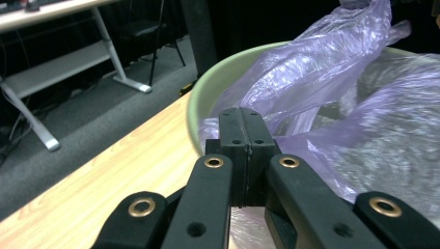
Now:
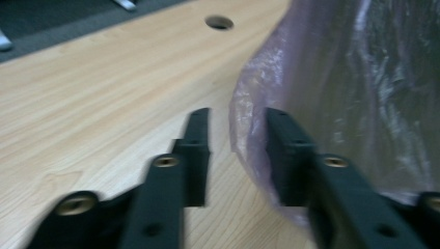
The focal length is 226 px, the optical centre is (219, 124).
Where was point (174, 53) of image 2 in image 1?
[168, 147]
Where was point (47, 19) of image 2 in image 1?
[84, 116]
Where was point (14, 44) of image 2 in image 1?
[61, 143]
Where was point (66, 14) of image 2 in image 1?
[98, 108]
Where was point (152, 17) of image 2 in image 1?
[151, 120]
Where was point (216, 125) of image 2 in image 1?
hidden
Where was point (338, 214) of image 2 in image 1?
on the gripper
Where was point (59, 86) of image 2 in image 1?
[92, 192]
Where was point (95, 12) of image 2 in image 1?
[120, 101]
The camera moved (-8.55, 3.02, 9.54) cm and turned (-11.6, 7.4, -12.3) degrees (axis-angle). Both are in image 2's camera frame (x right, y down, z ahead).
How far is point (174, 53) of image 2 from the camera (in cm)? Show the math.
Match in image 1: (168, 147)
Lens distortion: small
With the camera's turn undone = (168, 147) rotated by (11.6, -7.4, 12.3) degrees = (137, 86)
Disparity in x = 137 - 174 = -37 px
Pixels from centre = 137 - 219 = -82 px
Depth = (focal length * move right - pixels from centre * move ahead) / disparity = (226 * (-8.55) - (-82) * 9.54) / (-37) = (-1932.3 - (-782.28)) / (-37) = -1150.02 / (-37) = 31.1 cm
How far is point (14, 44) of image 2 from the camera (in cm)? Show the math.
Match in image 1: (61, 143)
Lens distortion: small
With the camera's turn undone = (61, 143) rotated by (11.6, -7.4, 12.3) degrees = (14, 55)
Disparity in y = 55 - 44 = 11 px
Pixels from centre = 55 - 124 = -69 px
Depth = (focal length * move down - pixels from centre * move ahead) / disparity = (226 * 3.02 - (-69) * 9.54) / 11 = (682.52 - (-658.26)) / 11 = 1340.78 / 11 = 121.9 cm
